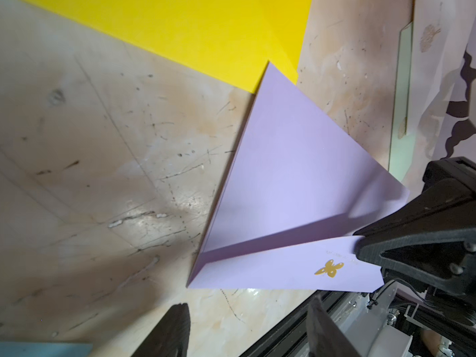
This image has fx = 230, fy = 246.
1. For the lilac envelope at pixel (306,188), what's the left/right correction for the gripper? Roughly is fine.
5 centimeters right
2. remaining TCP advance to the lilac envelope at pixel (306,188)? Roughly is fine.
approximately 8 centimeters
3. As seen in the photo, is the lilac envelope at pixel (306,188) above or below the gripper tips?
above
